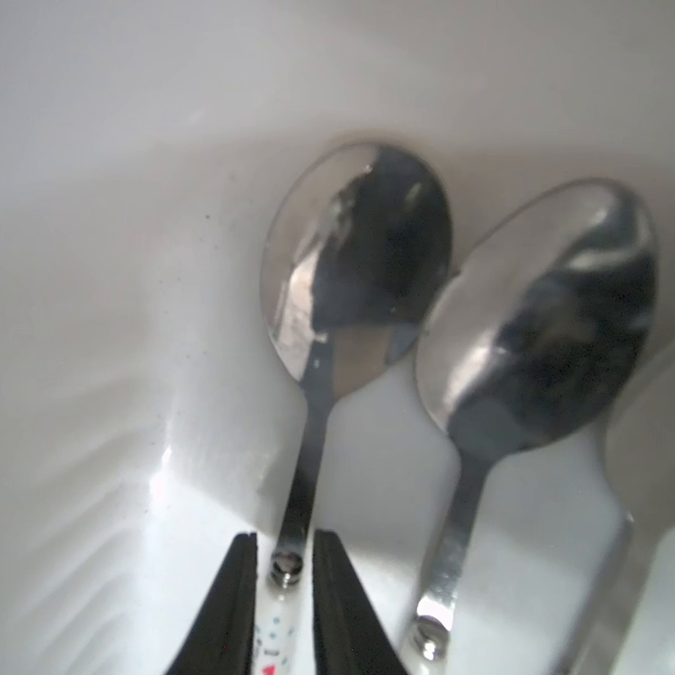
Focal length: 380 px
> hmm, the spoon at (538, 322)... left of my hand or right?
Right, as far as I can tell.
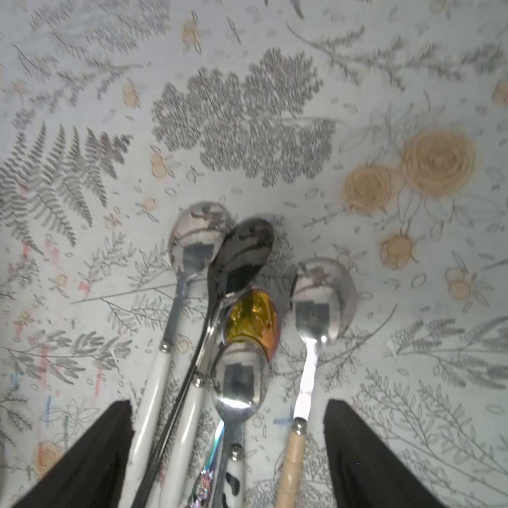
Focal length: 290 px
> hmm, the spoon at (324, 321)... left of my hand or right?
Right, as far as I can tell.
